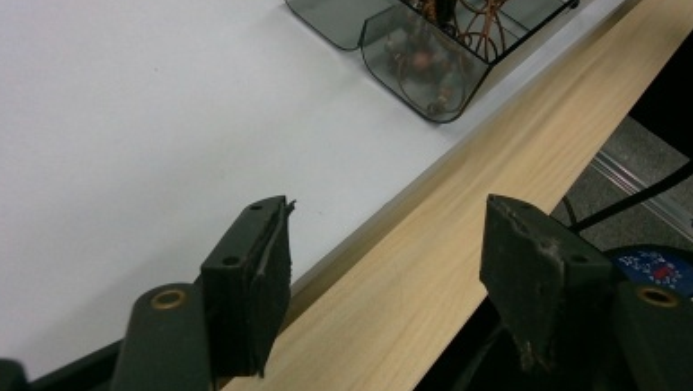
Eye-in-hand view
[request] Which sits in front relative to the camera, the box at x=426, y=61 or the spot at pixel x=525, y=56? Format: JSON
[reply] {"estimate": "box at x=426, y=61"}
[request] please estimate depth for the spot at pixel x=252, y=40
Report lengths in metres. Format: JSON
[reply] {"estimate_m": 0.196}
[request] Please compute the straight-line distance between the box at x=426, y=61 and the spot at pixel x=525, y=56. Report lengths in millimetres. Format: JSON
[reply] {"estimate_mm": 66}
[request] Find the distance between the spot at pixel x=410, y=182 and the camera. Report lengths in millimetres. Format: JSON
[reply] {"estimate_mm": 169}
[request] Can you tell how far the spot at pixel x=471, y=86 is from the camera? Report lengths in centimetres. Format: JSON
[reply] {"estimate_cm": 15.8}
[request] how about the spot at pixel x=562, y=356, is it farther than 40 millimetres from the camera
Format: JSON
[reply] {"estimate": true}
